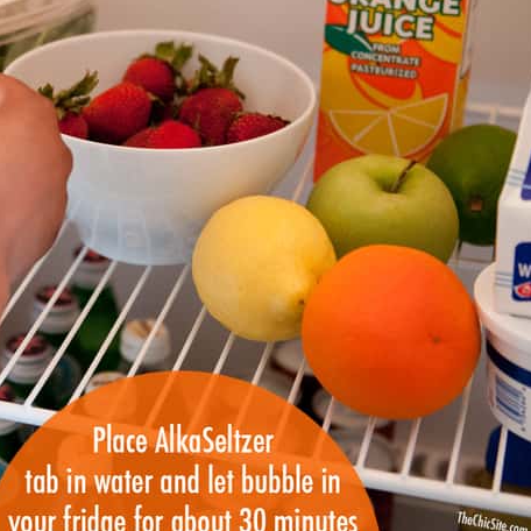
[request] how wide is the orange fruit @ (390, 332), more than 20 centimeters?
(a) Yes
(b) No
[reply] b
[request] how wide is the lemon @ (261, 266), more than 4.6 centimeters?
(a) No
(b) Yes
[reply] b
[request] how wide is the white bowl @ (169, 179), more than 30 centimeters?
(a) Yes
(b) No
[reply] b
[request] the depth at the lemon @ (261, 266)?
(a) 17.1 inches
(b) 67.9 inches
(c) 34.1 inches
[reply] c
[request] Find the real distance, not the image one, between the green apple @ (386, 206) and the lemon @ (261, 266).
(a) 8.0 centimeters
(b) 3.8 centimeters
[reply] a
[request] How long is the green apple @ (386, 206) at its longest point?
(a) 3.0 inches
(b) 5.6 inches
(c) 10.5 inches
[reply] a
